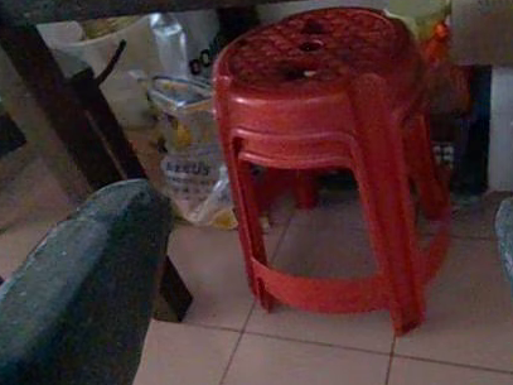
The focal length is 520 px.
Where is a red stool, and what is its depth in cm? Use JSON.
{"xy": [322, 87], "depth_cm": 64.4}
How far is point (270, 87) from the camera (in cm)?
67.0
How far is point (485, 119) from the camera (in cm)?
102.8
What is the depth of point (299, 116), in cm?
64.8
